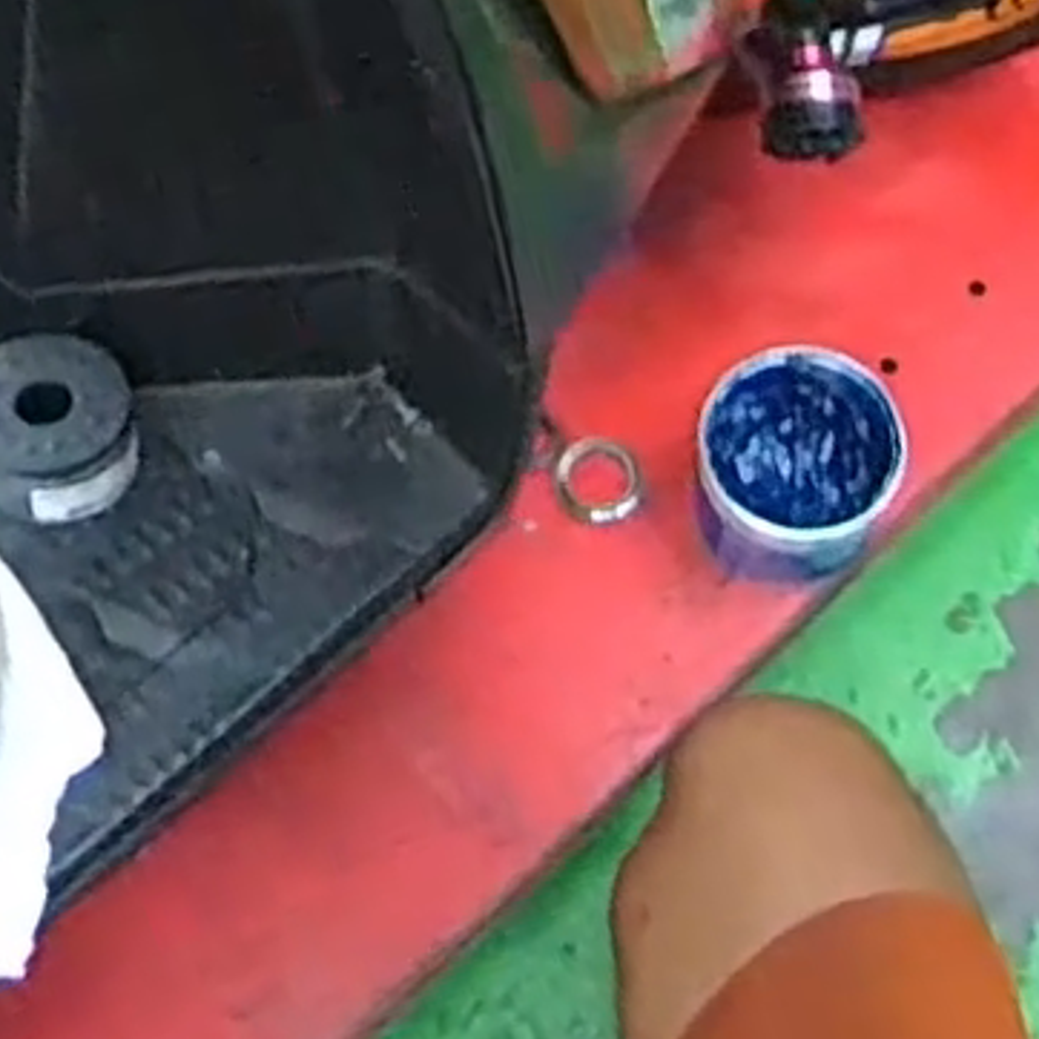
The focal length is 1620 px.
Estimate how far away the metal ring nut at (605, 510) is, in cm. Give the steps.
Edges: (552, 481), (643, 481)
Real size ~ 5.0 cm
Size in the image = 643 - 552 = 91 px
Depth = focal length * real size / size in the image = 1620 * 5.0 / 91 = 89.0 cm
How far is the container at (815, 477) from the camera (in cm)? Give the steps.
Edges: (798, 344), (798, 583)
Real size ~ 12.6 cm
Size in the image = 583 - 344 = 239 px
Depth = focal length * real size / size in the image = 1620 * 12.6 / 239 = 85.4 cm
